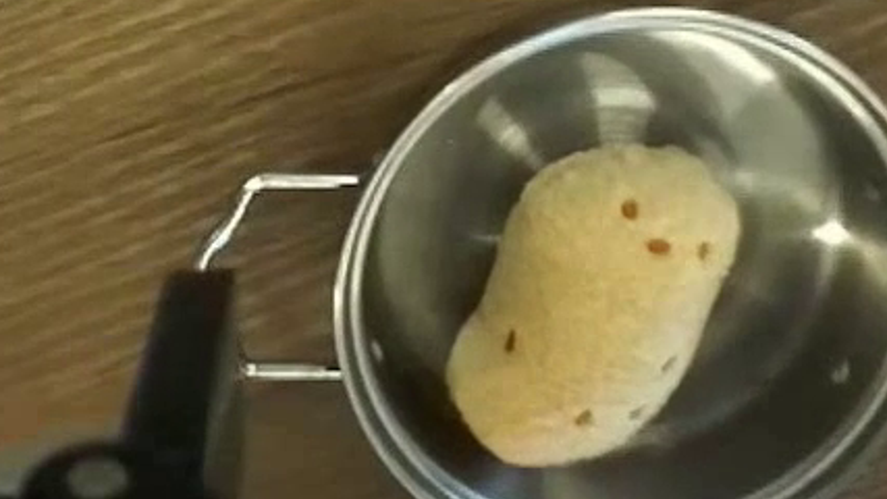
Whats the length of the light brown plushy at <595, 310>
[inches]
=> Best guess, 2.4 inches.
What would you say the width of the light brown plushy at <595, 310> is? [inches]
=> Around 1.5 inches, I'd say.
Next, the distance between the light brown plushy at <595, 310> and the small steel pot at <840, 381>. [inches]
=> Roughly 1.9 inches in a straight line.
